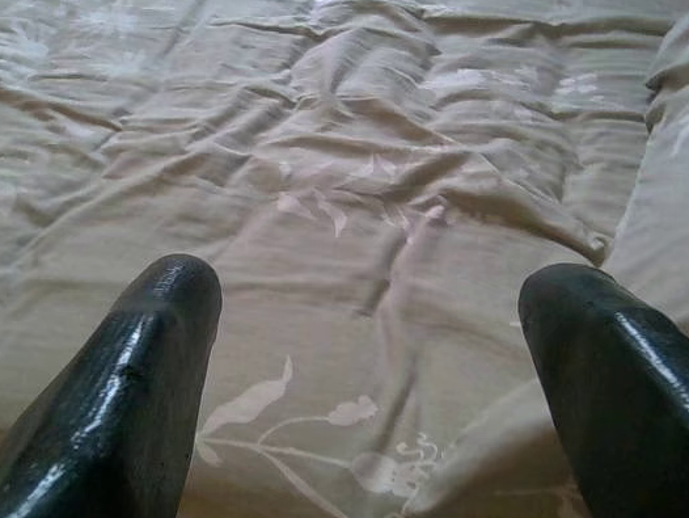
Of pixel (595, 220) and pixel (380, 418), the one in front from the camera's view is pixel (380, 418).
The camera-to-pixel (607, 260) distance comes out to 393 mm.
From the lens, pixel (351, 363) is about 360 mm away.
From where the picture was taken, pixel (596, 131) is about 540 mm away.
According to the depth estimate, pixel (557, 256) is 424 mm from the camera.
